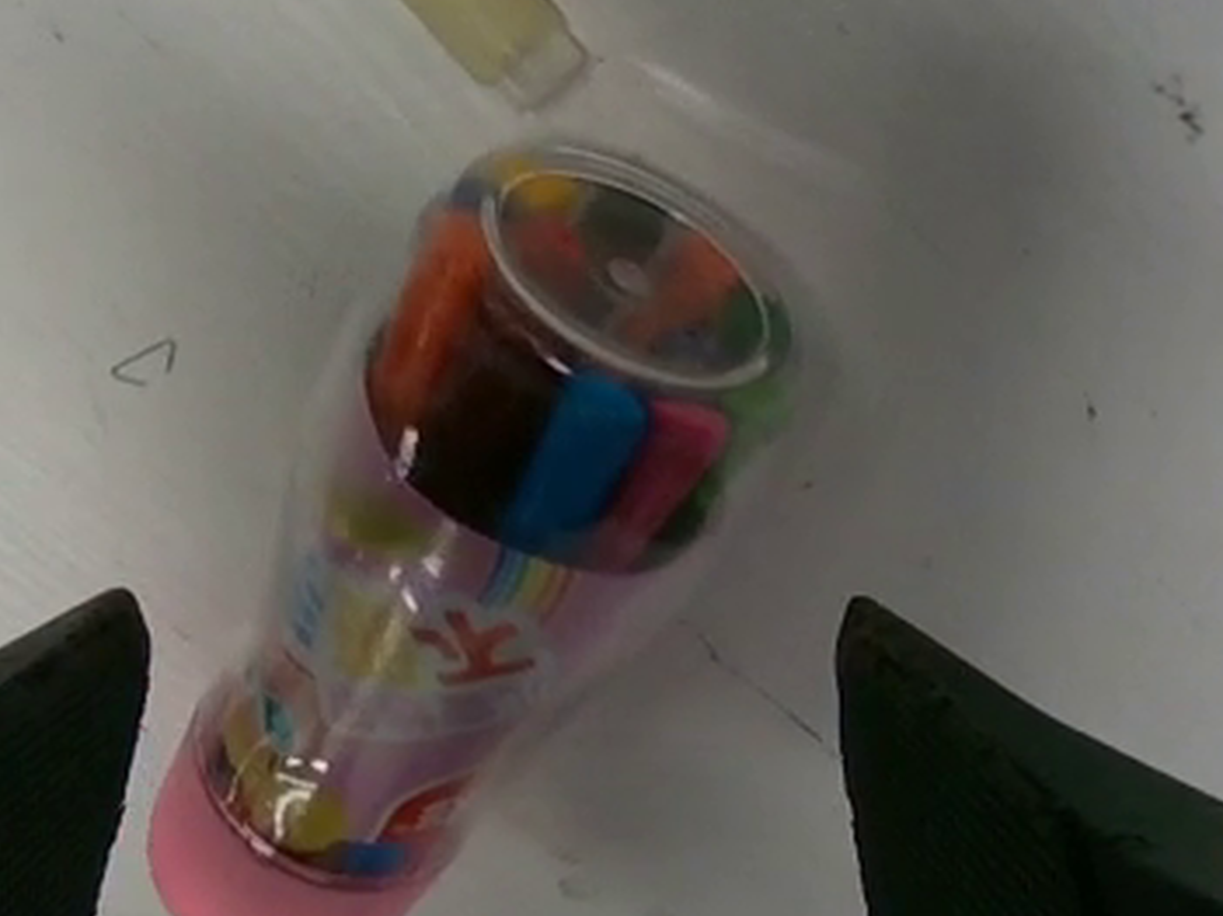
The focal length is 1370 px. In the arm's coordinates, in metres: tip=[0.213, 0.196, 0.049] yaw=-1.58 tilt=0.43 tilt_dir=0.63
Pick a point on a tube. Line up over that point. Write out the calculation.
Tube: at (475, 559)
Going straight down, the gripper lands at: (486, 625)
Gap right in the picture: about 0.000 m
Gap up in the picture: about 0.011 m
Picture right, in the arm's axes = (cos(yaw), sin(yaw)) = (cos(-1.58), sin(-1.58)) = (-0.009, -1.000)
Picture up, in the arm's axes = (-sin(yaw), cos(yaw)) = (1.000, -0.009)
Move = gap right * picture right + gap up * picture up = 0.000 * (-0.009, -1.000) + 0.011 * (1.000, -0.009) = (0.011, 0.000) m
Goal = tip + move = (0.213, 0.196) + (0.011, 0.000) = (0.224, 0.196) m
Length of the move = sqrt(0.011^2 + 0.000^2) = 0.011 m
Lined up before moving (within 0.02 m)? 0.011 < 0.02, so yes
